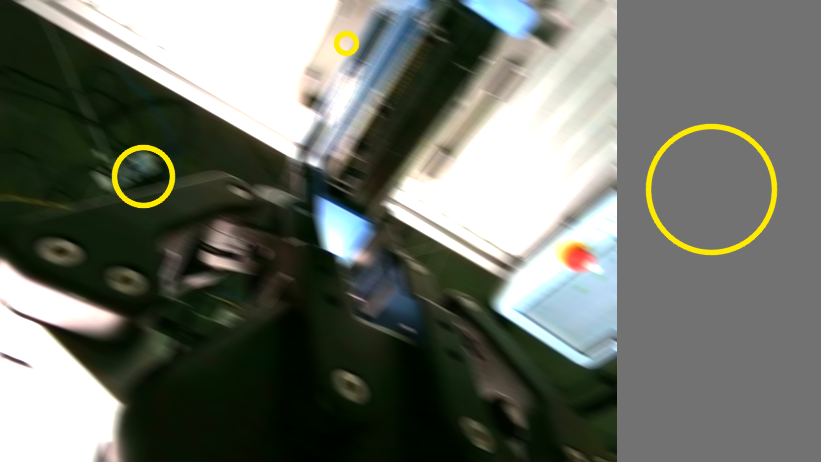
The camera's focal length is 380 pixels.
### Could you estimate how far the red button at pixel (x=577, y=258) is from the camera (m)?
0.462 m.

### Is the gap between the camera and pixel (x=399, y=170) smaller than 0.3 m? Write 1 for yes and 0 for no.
1

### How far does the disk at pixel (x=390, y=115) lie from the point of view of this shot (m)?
0.128 m.

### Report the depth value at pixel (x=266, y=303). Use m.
0.097 m.

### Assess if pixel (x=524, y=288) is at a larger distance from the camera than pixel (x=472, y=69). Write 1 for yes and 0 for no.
1

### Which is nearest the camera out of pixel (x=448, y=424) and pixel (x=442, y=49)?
Pixel (x=448, y=424).

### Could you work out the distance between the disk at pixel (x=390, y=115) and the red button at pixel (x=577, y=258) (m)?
0.458 m.

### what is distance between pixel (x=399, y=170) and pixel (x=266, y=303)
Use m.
0.069 m.

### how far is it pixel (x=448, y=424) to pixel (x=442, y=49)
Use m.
0.106 m.

